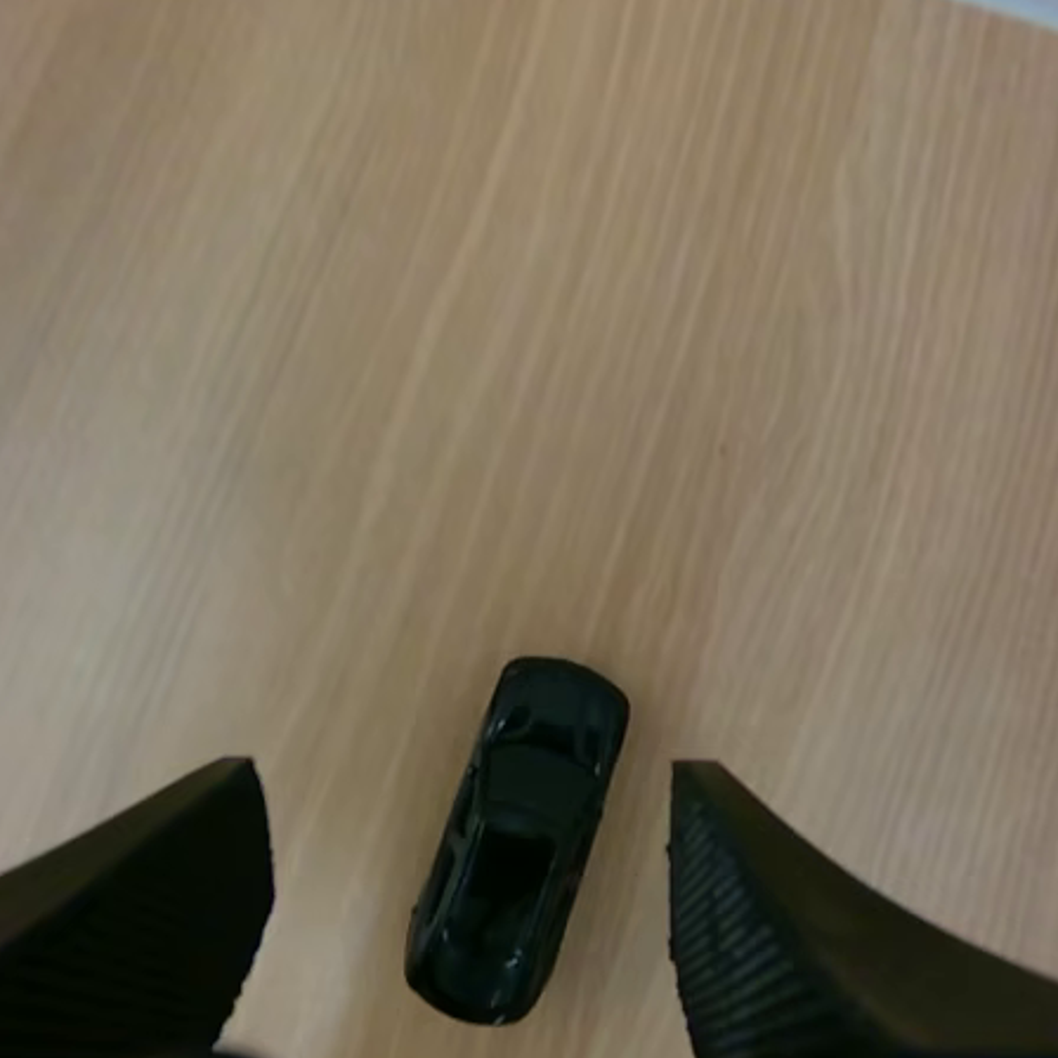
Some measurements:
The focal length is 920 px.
Query: How wide does the car measure, in mm?
Result: 26 millimetres.
Query: What's the end-to-end length of the car, in mm?
Result: 68 millimetres.
